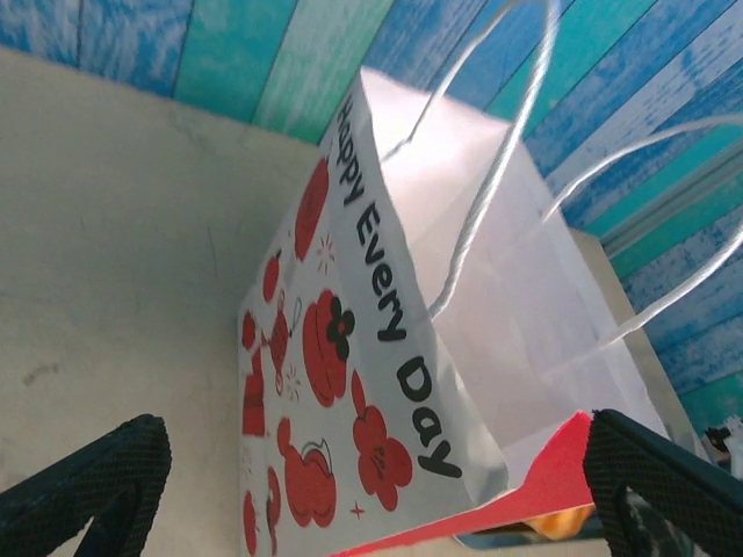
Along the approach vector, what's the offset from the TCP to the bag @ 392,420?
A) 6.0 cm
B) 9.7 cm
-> A
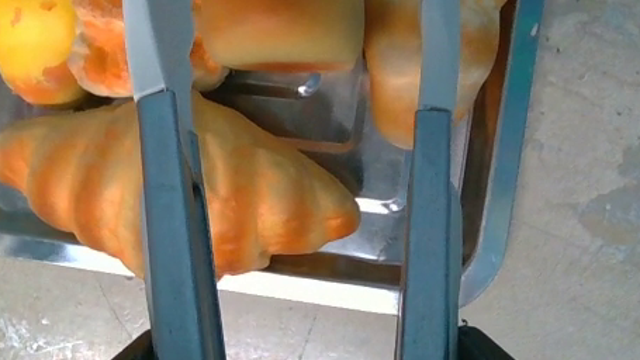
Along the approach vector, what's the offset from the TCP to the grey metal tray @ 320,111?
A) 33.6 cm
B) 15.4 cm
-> B
